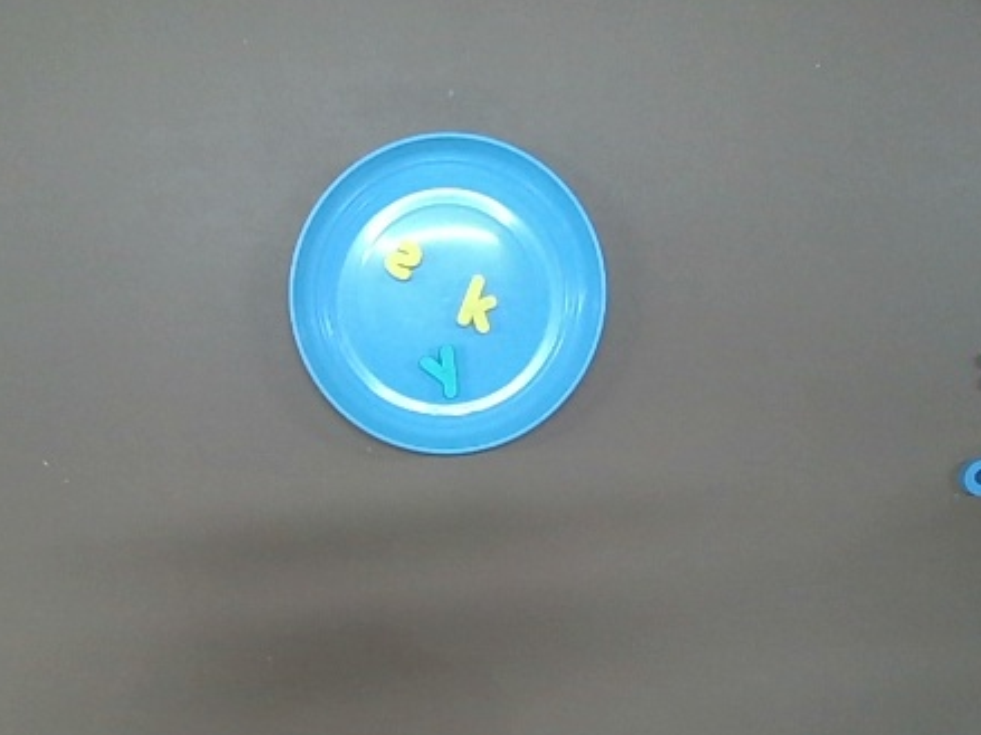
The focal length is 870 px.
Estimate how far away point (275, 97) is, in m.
0.546
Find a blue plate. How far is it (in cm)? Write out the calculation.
Location: (541, 222)
Opposite edges: (448, 135), (448, 454)
Span in pixels = 454 - 135 = 319 px
Actual span ≈ 19.9 cm
Depth = focal length · actual span / span in pixels = 870 · 19.9 / 319 = 54.3 cm
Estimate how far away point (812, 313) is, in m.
0.566
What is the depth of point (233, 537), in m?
0.590
